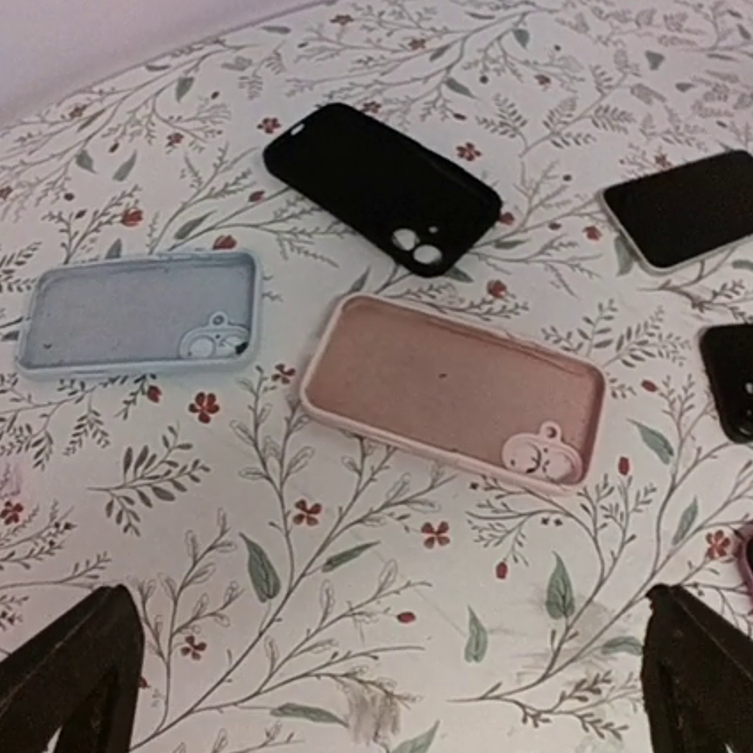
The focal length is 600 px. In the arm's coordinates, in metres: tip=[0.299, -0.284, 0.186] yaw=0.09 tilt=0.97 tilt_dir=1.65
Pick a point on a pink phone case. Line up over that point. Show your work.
Pink phone case: pixel (482, 401)
Spot straight below the gripper: (386, 636)
Error right in the image ≈ 0.049 m
Error up in the image ≈ 0.117 m
Image right, in the arm's axes = (cos(yaw), sin(yaw)) = (cos(0.09), sin(0.09)) = (0.996, 0.090)
Image up, in the arm's axes = (-sin(yaw), cos(yaw)) = (-0.090, 0.996)
Move = error right · image right + error up · image up = 0.049 · (0.996, 0.090) + 0.117 · (-0.090, 0.996) = (0.038, 0.121) m
Goal = tip + move = (0.299, -0.284) + (0.038, 0.121) = (0.337, -0.163) m
Length of the move = √(0.038² + 0.121²) = 0.127 m
Already lined up (within 0.02 m)? 0.127 ≥ 0.02, so no
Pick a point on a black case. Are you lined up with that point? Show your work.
Black case: pixel (348, 162)
Spot straight below the gripper: (386, 636)
Error right in the image ≈ -0.026 m
Error up in the image ≈ 0.279 m
Image right, in the arm's axes = (cos(yaw), sin(yaw)) = (cos(0.09), sin(0.09)) = (0.996, 0.090)
Image up, in the arm's axes = (-sin(yaw), cos(yaw)) = (-0.090, 0.996)
Move = error right · image right + error up · image up = -0.026 · (0.996, 0.090) + 0.279 · (-0.090, 0.996) = (-0.051, 0.276) m
Goal = tip + move = (0.299, -0.284) + (-0.051, 0.276) = (0.248, -0.008) m
Length of the move = √((-0.051)² + 0.276²) = 0.281 m
Lined up (within 0.02 m)? 0.281 ≥ 0.02, so no
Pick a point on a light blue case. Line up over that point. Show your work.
Light blue case: pixel (163, 312)
Spot straight below the gripper: (386, 636)
Error right in the image ≈ -0.129 m
Error up in the image ≈ 0.169 m
Image right, in the arm's axes = (cos(yaw), sin(yaw)) = (cos(0.09), sin(0.09)) = (0.996, 0.090)
Image up, in the arm's axes = (-sin(yaw), cos(yaw)) = (-0.090, 0.996)
Move = error right · image right + error up · image up = -0.129 · (0.996, 0.090) + 0.169 · (-0.090, 0.996) = (-0.144, 0.157) m
Goal = tip + move = (0.299, -0.284) + (-0.144, 0.157) = (0.155, -0.127) m
Length of the move = √((-0.144)² + 0.157²) = 0.213 m
Already lined up (within 0.02 m)? 0.213 ≥ 0.02, so no
